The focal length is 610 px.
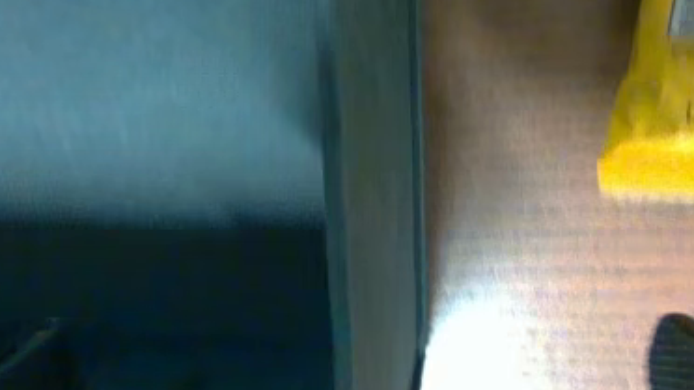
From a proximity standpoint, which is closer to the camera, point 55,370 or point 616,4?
point 55,370

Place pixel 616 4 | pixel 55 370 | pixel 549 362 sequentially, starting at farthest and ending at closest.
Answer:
pixel 549 362, pixel 616 4, pixel 55 370

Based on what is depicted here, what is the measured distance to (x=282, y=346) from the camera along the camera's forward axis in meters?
0.16

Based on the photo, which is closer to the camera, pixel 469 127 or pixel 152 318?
pixel 469 127

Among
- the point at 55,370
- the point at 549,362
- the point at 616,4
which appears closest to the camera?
the point at 55,370

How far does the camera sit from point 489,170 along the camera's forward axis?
0.477 ft

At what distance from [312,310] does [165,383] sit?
4.0 cm

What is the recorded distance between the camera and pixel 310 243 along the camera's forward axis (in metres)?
0.16

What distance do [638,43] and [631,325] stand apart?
2.71 inches

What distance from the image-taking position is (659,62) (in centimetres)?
11.2

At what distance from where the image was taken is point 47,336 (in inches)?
3.59

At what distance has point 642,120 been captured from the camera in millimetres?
116

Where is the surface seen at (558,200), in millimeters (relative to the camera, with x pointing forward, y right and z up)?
(144, 50, -1)

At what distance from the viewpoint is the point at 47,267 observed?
0.17m

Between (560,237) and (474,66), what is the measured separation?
0.05 meters

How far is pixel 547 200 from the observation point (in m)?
0.14

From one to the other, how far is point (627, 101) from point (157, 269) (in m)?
0.12

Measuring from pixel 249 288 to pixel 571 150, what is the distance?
0.09m

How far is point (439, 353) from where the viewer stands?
158mm

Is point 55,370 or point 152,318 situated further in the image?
point 152,318

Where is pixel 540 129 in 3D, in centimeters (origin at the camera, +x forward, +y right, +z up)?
(14.1, 4.5, 1.5)

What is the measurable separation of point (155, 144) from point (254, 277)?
43 mm

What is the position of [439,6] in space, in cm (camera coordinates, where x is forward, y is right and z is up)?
(13.9, 2.2, 4.4)
